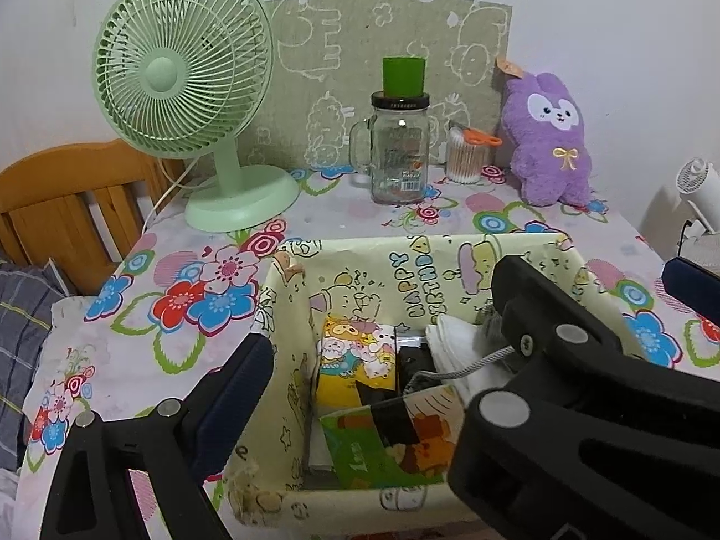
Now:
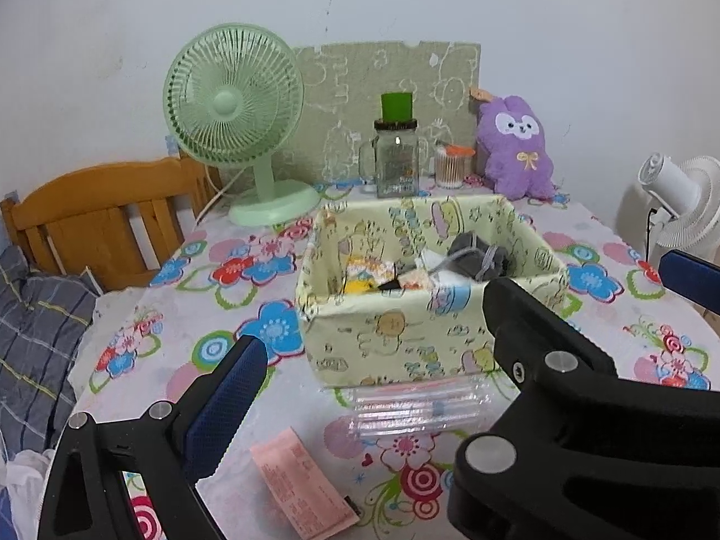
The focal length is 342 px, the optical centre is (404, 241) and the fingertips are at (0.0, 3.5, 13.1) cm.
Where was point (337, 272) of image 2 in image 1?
[308, 346]
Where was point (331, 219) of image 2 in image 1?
[297, 268]
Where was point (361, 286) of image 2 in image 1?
[345, 387]
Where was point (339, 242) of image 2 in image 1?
[310, 297]
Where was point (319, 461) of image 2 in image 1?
out of view
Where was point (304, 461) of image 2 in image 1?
out of view
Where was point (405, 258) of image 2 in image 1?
[412, 320]
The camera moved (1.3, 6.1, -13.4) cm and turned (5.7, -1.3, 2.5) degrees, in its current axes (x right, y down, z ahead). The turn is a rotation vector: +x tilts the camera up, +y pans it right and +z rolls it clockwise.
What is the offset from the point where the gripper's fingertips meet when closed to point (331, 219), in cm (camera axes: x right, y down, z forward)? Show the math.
Same point in image 1: (297, 268)
Lens distortion: small
Without the rotation = (297, 268) rotated by (-5.7, 1.3, -2.5) degrees = (306, 307)
Parallax in y = 307 - 219 = 88 px
Pixels from centre = 307 - 241 = 66 px
Depth = (focal length * move down - pixels from centre * move ahead) / parallax = (342 * 6.1 - 66 * (-13.4)) / 88 = (2086.2 - (-884.4)) / 88 = 2970.6 / 88 = 33.8 cm
Right of the camera: about -7.4 cm
Down from the camera: about -2.3 cm
Offset = (right, down, depth) - fingertips = (-7.4, -2.3, 33.8) - (0.0, 3.5, 13.1) = (-7.4, -5.8, 20.7) cm
Would closing now pinch that exact spot? no
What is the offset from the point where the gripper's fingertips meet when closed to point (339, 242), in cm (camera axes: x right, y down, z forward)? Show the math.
Same point in image 1: (310, 297)
Lens distortion: small
Without the rotation = (310, 297) rotated by (-5.7, 1.3, -2.5) degrees = (320, 336)
Parallax in y = 336 - 242 = 94 px
Pixels from centre = 336 - 241 = 95 px
Depth = (focal length * move down - pixels from centre * move ahead) / parallax = (342 * 6.1 - 95 * (-13.4)) / 94 = (2086.2 - (-1273)) / 94 = 3359.2 / 94 = 35.7 cm
Right of the camera: about -7.0 cm
Down from the camera: about 0.1 cm
Offset = (right, down, depth) - fingertips = (-7.0, 0.1, 35.7) - (0.0, 3.5, 13.1) = (-7.0, -3.4, 22.6) cm
Would closing now pinch that exact spot? no
